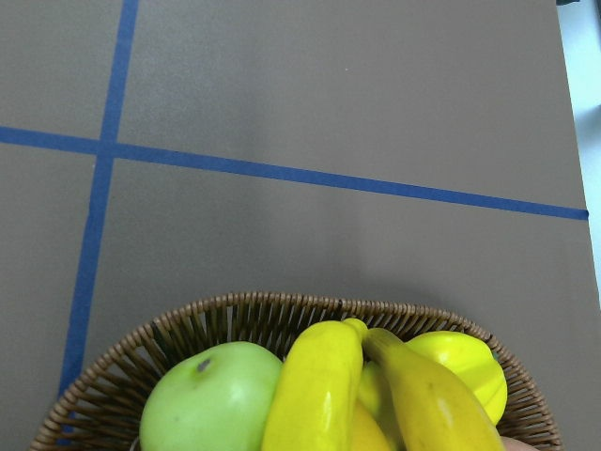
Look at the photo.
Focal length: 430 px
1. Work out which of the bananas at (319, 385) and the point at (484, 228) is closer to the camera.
The bananas at (319, 385) sits closer.
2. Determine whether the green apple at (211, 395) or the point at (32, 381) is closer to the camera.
The closer one is the green apple at (211, 395).
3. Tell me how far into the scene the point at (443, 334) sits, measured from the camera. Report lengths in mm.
Roughly 234 mm from the viewpoint.
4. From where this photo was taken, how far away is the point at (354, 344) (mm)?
Estimated at 199 mm.
